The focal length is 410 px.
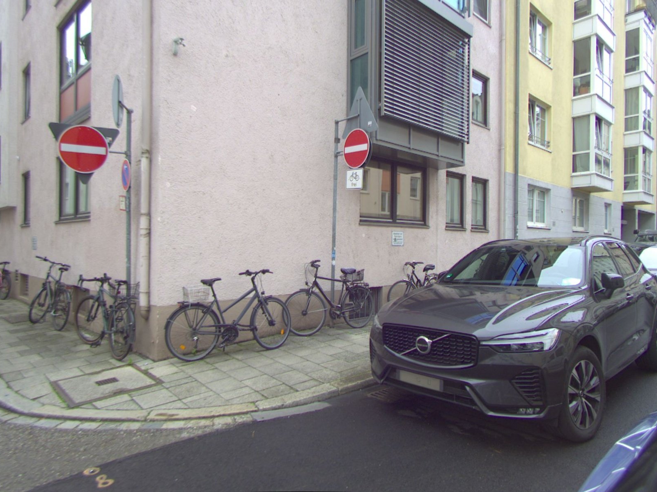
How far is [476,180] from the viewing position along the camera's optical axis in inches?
431

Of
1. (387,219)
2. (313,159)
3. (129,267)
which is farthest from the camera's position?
(387,219)

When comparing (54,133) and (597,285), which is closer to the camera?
(597,285)

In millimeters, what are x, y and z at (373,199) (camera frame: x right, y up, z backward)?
(909, 936, -8493)

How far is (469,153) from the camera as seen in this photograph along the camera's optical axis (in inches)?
411

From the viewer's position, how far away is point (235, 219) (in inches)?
231

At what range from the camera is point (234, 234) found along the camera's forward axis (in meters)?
5.89

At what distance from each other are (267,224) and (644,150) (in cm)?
2099

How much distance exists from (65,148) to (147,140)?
1021 mm

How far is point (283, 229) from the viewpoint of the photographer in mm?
6475

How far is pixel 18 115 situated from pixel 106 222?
207 centimetres

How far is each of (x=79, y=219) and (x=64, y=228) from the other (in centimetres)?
94

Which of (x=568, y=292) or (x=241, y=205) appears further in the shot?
(x=241, y=205)

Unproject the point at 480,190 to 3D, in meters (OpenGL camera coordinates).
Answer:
(4.14, 1.46, -11.44)

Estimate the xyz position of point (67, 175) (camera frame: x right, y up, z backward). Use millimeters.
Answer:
(-5594, 1457, -8386)

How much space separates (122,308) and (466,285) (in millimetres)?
4334

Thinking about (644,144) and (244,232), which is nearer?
(244,232)

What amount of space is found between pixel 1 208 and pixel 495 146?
14.6 meters

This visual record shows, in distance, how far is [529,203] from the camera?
12747 mm

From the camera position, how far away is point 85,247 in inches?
275

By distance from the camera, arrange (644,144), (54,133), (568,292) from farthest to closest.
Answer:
(644,144) → (54,133) → (568,292)

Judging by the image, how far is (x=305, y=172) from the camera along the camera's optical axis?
6766 mm

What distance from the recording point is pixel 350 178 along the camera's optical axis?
2460 cm
